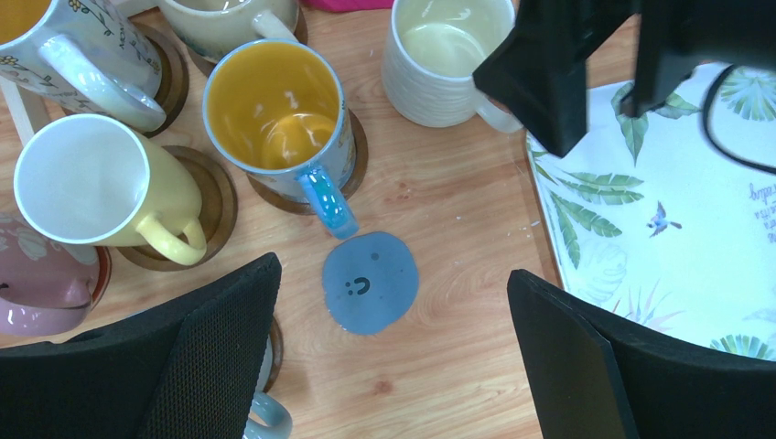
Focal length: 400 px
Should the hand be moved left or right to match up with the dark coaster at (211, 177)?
Left
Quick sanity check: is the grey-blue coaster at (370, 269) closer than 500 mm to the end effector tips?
Yes
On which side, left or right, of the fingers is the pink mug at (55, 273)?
Left
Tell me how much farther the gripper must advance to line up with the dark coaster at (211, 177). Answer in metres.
Roughly 0.166 m
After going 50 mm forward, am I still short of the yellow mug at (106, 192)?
Yes
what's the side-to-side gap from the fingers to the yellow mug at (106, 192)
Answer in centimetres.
22.4 cm to the left
